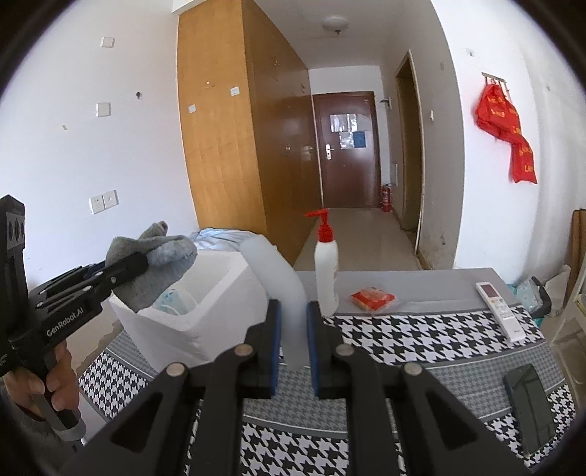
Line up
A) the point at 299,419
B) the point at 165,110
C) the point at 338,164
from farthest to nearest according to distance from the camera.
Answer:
the point at 338,164 > the point at 165,110 > the point at 299,419

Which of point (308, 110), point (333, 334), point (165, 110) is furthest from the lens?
point (308, 110)

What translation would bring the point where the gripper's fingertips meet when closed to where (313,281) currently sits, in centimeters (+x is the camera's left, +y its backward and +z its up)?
(-4.7, -40.3, -4.1)

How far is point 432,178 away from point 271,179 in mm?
1285

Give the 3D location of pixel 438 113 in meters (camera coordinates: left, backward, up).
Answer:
(-1.017, -1.105, 0.949)

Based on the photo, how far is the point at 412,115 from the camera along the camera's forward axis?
198.2cm

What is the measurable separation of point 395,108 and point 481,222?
2.112m

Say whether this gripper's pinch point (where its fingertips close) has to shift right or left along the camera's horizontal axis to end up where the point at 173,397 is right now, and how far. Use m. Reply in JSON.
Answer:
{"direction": "left", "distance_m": 0.039}

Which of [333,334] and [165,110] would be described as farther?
[165,110]

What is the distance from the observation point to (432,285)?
1.455ft

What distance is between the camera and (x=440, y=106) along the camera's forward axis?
1.051 metres

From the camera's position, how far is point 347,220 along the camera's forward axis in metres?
3.221

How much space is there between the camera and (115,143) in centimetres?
84.5

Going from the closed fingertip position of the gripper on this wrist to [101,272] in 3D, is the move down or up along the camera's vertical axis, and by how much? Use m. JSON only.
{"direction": "up", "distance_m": 0.019}

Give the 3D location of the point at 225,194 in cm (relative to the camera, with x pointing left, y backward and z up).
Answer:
(48.2, -150.3, 38.2)

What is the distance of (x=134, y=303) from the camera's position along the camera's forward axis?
0.481ft

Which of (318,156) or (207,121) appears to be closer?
(207,121)

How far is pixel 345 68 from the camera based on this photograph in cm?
276.3

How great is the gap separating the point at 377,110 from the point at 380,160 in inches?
34.11

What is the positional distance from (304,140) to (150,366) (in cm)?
288.7

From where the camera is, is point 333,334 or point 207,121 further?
point 207,121

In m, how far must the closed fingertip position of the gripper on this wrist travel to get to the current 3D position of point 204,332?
0.130

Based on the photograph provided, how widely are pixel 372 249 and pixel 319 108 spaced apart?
8.332 feet

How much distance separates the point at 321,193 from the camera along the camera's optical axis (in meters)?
3.814

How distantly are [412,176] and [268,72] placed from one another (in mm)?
1954

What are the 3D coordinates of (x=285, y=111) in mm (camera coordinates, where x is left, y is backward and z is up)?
(72, -1859, 1312)

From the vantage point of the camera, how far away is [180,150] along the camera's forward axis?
1.384m
